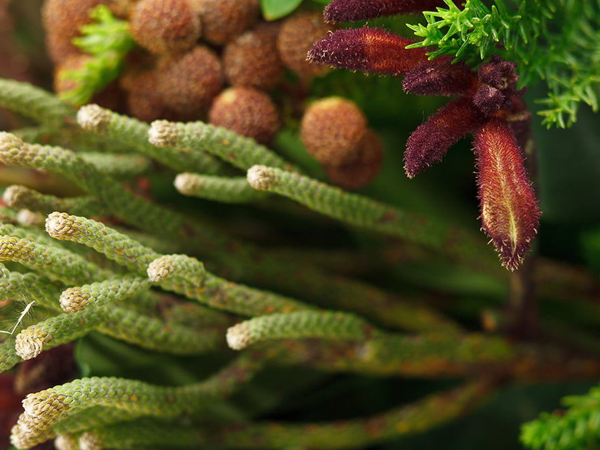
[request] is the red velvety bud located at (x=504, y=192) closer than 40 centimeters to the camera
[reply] Yes.
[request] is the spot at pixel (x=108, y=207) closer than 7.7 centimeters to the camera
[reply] No.
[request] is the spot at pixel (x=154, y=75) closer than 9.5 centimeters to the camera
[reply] No.
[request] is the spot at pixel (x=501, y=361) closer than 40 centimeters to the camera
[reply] Yes.
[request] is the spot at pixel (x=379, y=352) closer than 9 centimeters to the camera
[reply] No.
